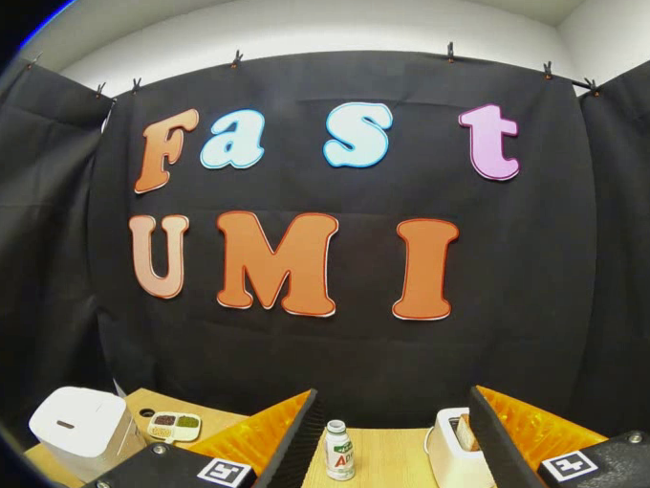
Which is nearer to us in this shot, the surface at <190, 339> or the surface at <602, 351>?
The surface at <602, 351>
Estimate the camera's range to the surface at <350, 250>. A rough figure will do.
Approximately 82 cm
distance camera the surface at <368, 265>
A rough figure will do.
Approximately 80 cm
